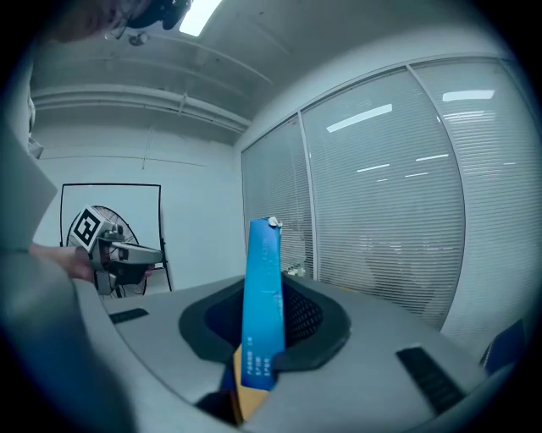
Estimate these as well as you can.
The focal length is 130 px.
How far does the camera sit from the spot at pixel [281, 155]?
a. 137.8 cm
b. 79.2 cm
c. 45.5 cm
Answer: a. 137.8 cm
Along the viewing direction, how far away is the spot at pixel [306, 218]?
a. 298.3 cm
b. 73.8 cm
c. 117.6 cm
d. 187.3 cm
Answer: c. 117.6 cm
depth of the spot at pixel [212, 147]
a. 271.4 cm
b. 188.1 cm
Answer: b. 188.1 cm
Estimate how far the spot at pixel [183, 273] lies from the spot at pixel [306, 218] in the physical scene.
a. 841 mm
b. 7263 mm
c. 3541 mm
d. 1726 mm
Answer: d. 1726 mm
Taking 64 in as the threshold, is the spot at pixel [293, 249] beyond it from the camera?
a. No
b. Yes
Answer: a. No
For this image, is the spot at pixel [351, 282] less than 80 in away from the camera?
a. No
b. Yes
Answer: b. Yes
